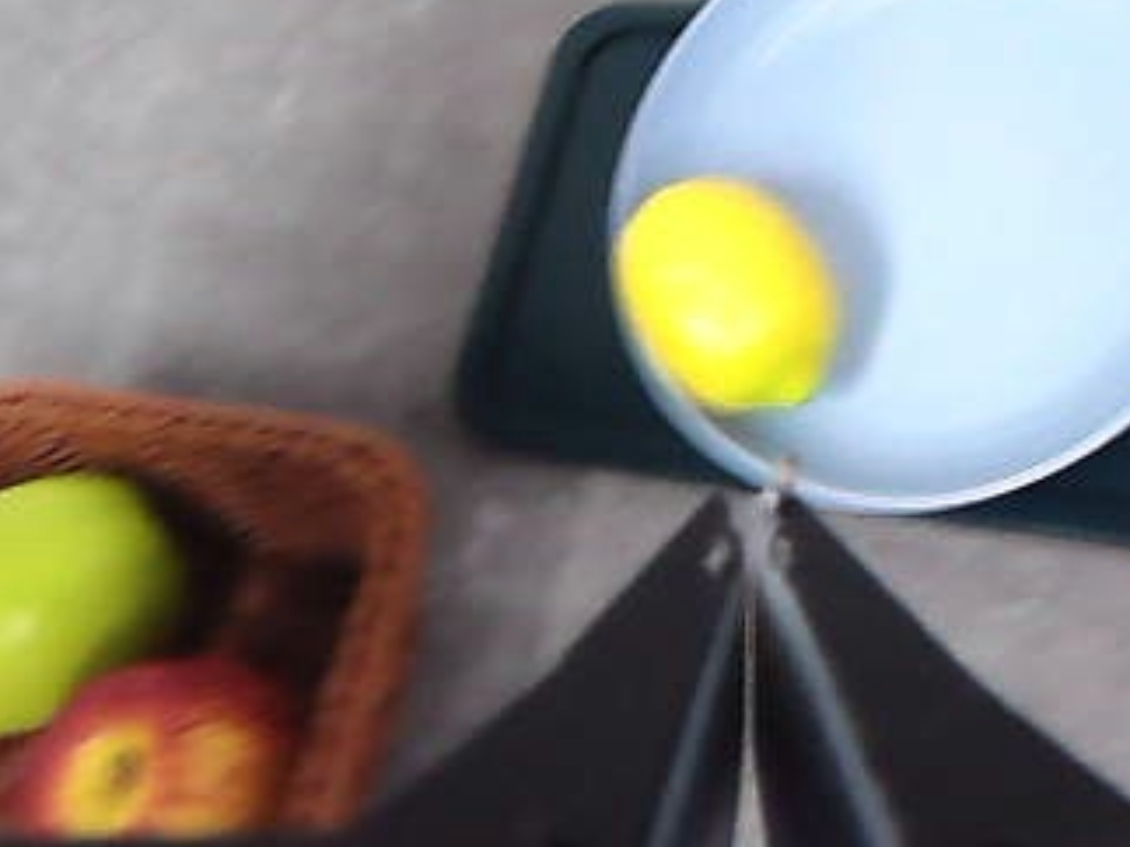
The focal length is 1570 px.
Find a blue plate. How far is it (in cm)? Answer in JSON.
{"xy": [998, 78], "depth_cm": 48.6}
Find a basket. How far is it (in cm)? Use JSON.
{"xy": [299, 512], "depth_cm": 49.4}
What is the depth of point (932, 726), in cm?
9.1
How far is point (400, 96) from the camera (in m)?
0.589
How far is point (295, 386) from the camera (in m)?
0.551
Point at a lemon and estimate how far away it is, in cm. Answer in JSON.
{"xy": [729, 295], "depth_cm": 43.8}
